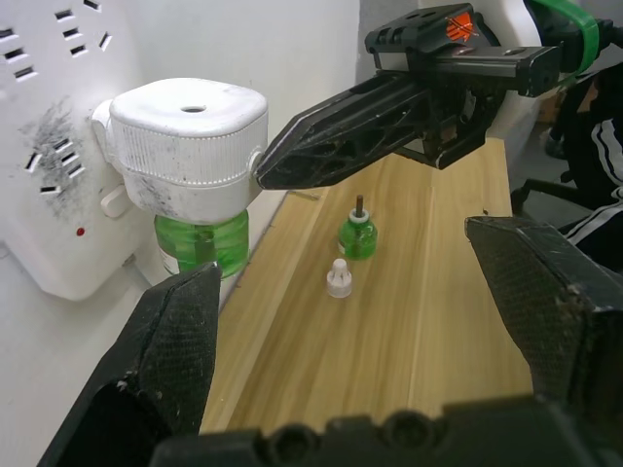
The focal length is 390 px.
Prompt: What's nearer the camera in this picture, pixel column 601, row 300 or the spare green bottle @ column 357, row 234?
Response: Pixel column 601, row 300.

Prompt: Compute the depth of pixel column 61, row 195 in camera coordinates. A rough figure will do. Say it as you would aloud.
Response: One hundred sixty millimetres.

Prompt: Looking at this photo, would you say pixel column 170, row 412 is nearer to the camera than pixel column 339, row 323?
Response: Yes.

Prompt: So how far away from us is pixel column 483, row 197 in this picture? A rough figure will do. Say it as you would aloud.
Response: Five hundred twenty-six millimetres.

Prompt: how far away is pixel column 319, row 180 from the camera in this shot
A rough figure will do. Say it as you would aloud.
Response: One hundred forty-three millimetres.

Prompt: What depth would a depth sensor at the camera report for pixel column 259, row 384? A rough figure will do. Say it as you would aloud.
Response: Three hundred twenty-one millimetres.

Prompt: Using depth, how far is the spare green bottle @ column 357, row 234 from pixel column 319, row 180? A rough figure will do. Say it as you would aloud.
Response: Two hundred seventy-five millimetres.

